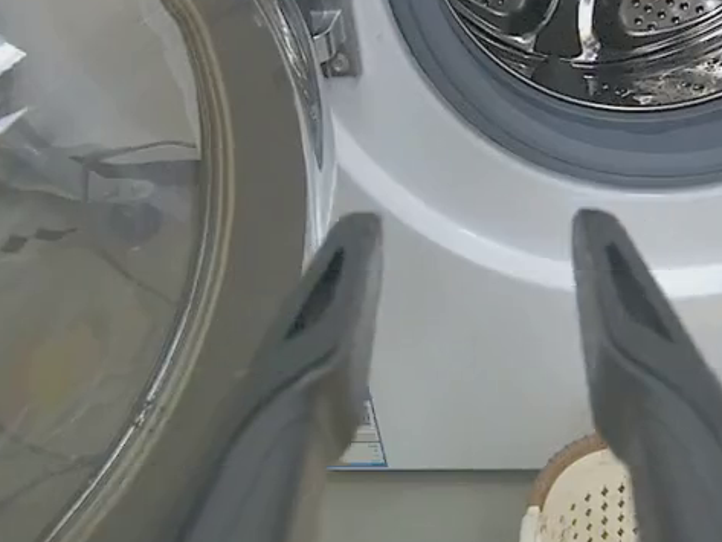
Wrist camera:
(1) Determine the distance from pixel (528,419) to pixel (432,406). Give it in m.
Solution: Straight line: 0.08m.
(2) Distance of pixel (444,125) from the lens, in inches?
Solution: Looks like 18in.
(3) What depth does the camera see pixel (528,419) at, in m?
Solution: It's roughly 0.60m from the lens.
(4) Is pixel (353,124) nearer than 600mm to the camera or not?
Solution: Yep
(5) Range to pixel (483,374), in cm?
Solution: Pixel (483,374) sits about 58cm away.
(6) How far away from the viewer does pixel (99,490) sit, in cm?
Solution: Roughly 35cm.
